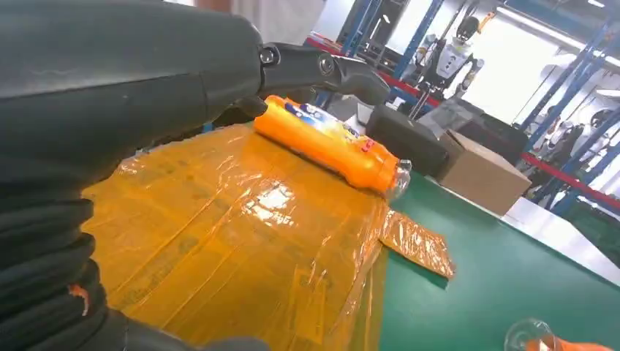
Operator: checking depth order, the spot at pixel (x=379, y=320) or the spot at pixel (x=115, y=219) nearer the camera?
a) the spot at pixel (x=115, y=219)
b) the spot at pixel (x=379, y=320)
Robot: a)
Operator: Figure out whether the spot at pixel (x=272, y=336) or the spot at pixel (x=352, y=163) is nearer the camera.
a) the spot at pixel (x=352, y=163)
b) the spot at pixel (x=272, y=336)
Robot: b)
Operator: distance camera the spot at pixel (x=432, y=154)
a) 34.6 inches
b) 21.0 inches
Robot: a)
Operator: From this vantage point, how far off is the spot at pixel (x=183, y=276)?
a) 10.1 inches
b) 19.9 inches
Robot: a)
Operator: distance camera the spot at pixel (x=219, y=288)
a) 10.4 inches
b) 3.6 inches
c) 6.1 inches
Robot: a)
